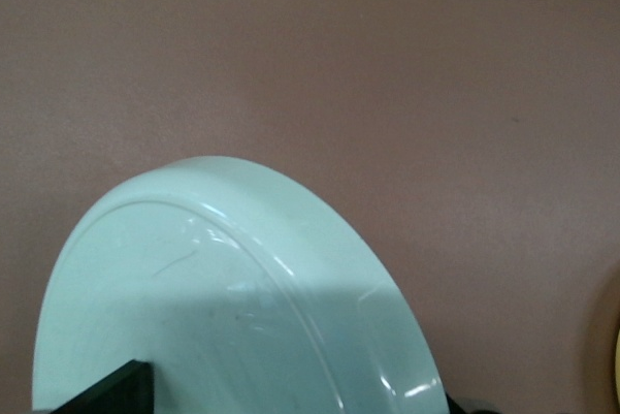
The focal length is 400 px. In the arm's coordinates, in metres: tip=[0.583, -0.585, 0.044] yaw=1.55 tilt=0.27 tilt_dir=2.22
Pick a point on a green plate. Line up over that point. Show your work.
Green plate: pixel (228, 296)
Where the gripper would land: (268, 348)
Offset right in the picture ≈ -0.019 m
Offset up in the picture ≈ 0.032 m
Picture right, in the arm's axes = (cos(yaw), sin(yaw)) = (cos(1.55), sin(1.55)) = (0.021, 1.000)
Picture up, in the arm's axes = (-sin(yaw), cos(yaw)) = (-1.000, 0.021)
Move = offset right × picture right + offset up × picture up = -0.019 × (0.021, 1.000) + 0.032 × (-1.000, 0.021) = (-0.032, -0.018) m
Target = tip + move = (0.583, -0.585) + (-0.032, -0.018) = (0.551, -0.603) m
Length of the move = √((-0.032)² + (-0.018)²) = 0.037 m
Lined up before the move (within 0.02 m)? 0.037 ≥ 0.02, so no
